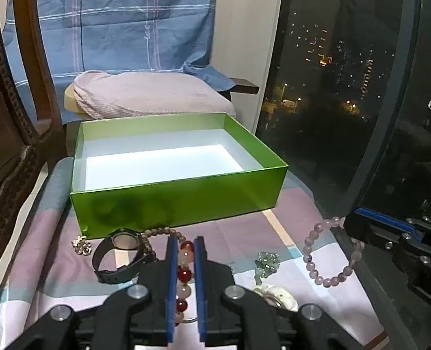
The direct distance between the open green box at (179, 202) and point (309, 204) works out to 0.22 metres.
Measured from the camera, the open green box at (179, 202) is 0.28 metres away.
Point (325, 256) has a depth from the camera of 0.29 metres.
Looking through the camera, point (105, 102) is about 0.46 metres away.
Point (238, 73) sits 1.20 metres from the camera.
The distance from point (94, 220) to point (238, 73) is 1.13 metres.
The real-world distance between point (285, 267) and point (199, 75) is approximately 0.87 metres.
